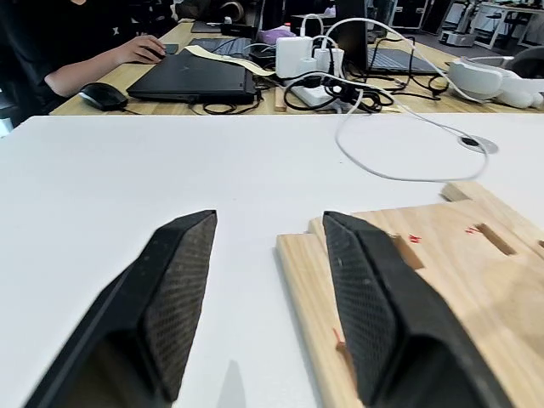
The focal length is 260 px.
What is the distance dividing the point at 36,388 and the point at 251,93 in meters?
0.598

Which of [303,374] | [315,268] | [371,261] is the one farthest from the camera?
[315,268]

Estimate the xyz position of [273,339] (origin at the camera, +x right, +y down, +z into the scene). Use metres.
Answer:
(0.002, 0.096, 0.192)

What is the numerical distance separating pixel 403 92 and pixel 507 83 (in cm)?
21.1

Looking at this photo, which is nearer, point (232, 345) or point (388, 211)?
point (232, 345)

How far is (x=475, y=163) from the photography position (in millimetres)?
400

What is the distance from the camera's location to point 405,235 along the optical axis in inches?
9.51

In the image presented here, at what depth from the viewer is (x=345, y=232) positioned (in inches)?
3.03

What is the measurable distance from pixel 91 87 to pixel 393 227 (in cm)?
63.7

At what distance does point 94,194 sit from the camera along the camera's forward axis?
31.8 centimetres

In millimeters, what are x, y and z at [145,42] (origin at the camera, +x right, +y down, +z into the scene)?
(-385, -522, 801)

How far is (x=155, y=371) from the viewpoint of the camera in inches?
2.30

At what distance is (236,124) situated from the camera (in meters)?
0.486

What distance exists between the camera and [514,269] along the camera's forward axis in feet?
0.709

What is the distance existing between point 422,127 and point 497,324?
1.383ft

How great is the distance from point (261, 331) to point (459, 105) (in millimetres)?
714

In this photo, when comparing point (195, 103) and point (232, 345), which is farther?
point (195, 103)

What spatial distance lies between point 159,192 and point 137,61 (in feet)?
2.364

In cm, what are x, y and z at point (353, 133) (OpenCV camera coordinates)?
(14.9, -13.8, 46.4)

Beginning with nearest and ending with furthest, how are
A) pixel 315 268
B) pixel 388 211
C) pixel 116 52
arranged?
pixel 315 268 → pixel 388 211 → pixel 116 52

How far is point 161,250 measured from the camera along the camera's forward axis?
0.220ft

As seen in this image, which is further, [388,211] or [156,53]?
[156,53]

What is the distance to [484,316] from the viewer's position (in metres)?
0.183
